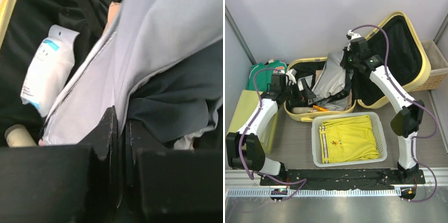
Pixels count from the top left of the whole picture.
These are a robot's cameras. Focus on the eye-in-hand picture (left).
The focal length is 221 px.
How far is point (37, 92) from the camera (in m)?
0.37
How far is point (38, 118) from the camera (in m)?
0.45
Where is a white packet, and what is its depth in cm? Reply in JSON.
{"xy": [48, 68], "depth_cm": 38.2}
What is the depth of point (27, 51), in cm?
41.5
